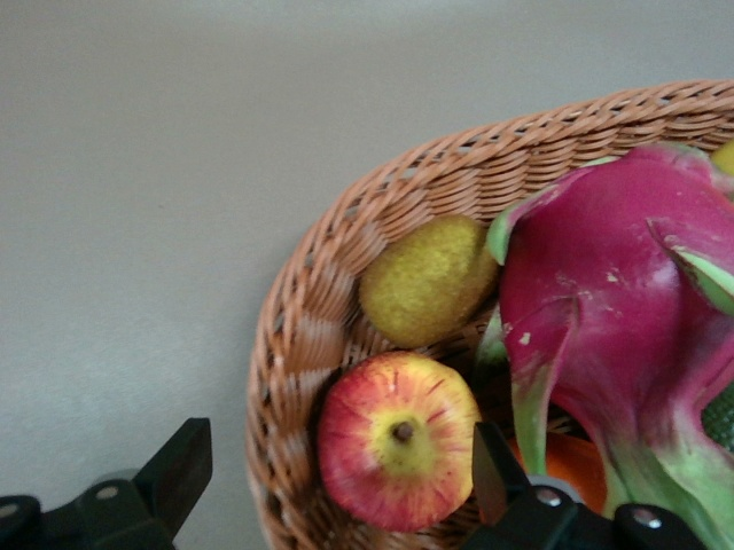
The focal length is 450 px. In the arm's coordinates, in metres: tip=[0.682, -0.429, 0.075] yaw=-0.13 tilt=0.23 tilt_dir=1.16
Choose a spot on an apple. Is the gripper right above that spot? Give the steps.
Apple: at (398, 417)
Going straight down, the gripper lands at: (342, 445)
Error right in the picture ~ 0.021 m
Error up in the picture ~ 0.010 m
Picture right, in the arm's axes = (cos(yaw), sin(yaw)) = (cos(-0.13), sin(-0.13)) = (0.992, -0.130)
Picture up, in the arm's axes = (-sin(yaw), cos(yaw)) = (0.130, 0.992)
Move = error right * picture right + error up * picture up = 0.021 * (0.992, -0.130) + 0.010 * (0.130, 0.992) = (0.022, 0.007) m
Target = tip + move = (0.682, -0.429) + (0.022, 0.007) = (0.704, -0.422) m
Length of the move = sqrt(0.022**2 + 0.007**2) = 0.023 m
Lined up (within 0.02 m)? 0.023 >= 0.02, so no
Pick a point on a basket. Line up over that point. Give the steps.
Basket: at (314, 332)
Going straight down, the gripper lands at: (342, 445)
Error right in the picture ~ -0.012 m
Error up in the picture ~ 0.044 m
Picture right, in the arm's axes = (cos(yaw), sin(yaw)) = (cos(-0.13), sin(-0.13)) = (0.992, -0.130)
Picture up, in the arm's axes = (-sin(yaw), cos(yaw)) = (0.130, 0.992)
Move = error right * picture right + error up * picture up = -0.012 * (0.992, -0.130) + 0.044 * (0.130, 0.992) = (-0.006, 0.045) m
Target = tip + move = (0.682, -0.429) + (-0.006, 0.045) = (0.676, -0.384) m
Length of the move = sqrt((-0.006)**2 + 0.045**2) = 0.045 m
Lined up before moving (within 0.02 m)? 0.045 >= 0.02, so no
